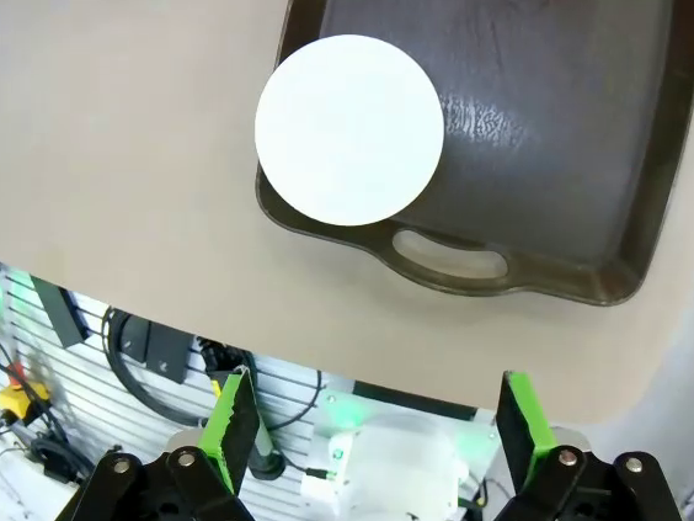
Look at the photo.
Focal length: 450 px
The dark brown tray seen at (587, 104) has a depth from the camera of 10.4 in.
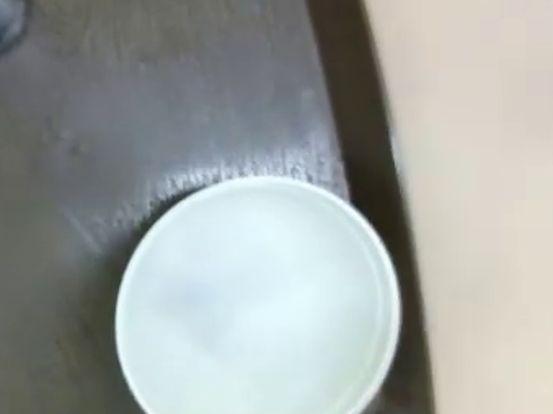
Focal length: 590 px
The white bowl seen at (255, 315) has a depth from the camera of 10.5 in.
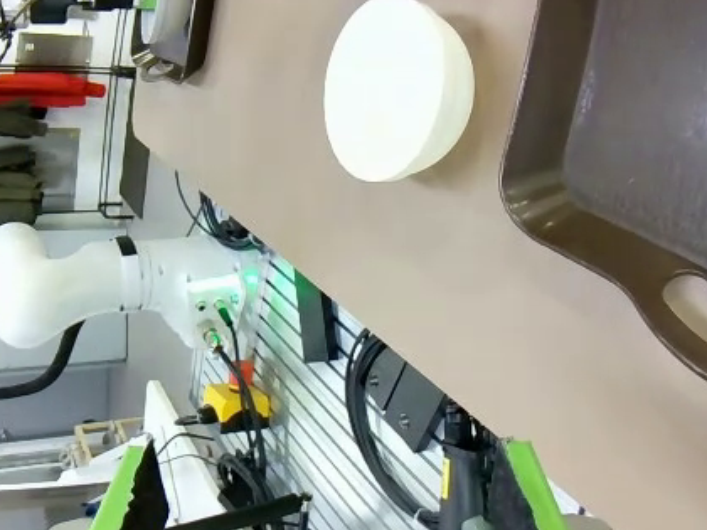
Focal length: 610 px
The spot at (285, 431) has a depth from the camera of 33.5 in.
